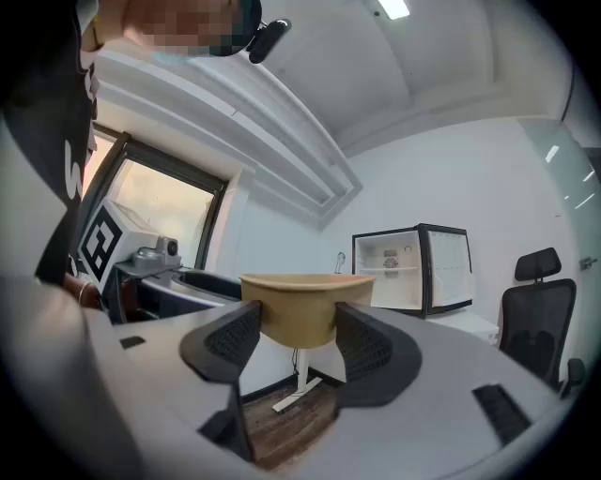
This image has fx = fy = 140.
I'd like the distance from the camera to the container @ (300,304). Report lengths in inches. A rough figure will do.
3 in.

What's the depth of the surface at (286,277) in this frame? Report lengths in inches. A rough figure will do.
6 in.

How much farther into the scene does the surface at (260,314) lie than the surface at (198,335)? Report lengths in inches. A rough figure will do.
2 in.

